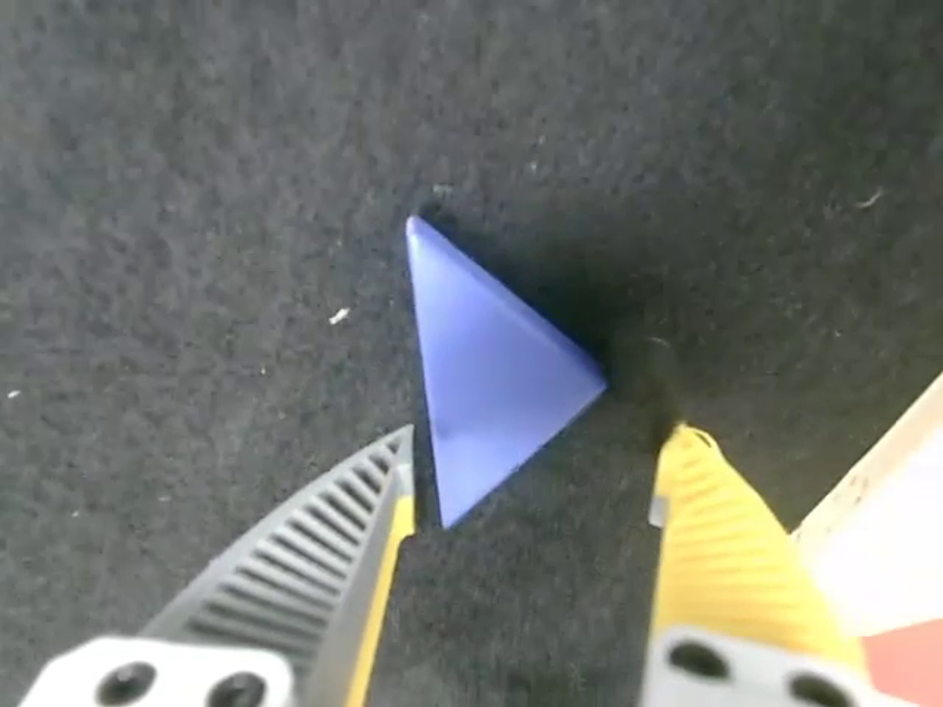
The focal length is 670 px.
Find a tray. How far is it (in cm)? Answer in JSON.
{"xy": [884, 488], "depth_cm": 14.1}
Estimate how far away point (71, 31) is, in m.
0.098
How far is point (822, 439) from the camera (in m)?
0.137
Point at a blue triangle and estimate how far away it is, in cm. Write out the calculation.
Location: (494, 376)
Edges: (423, 373), (588, 353)
Size in pixels = sqrt((588 - 423)^2 + (373 - 353)^2) = 166 px
Physical size ≈ 3.2 cm
Depth = focal length * physical size / size in pixels = 670 * 3.2 / 166 = 12.9 cm
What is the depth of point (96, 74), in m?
0.101
